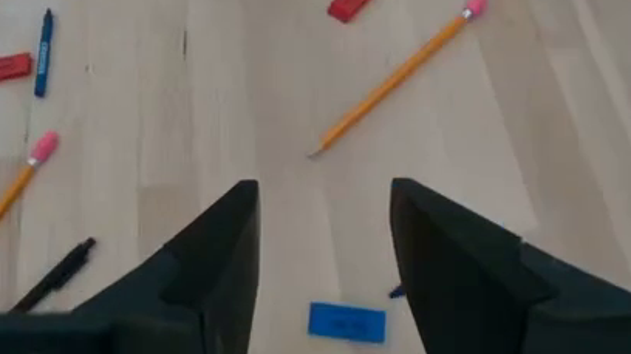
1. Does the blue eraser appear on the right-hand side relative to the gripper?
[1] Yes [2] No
1
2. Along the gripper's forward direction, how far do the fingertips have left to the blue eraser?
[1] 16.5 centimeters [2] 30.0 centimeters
1
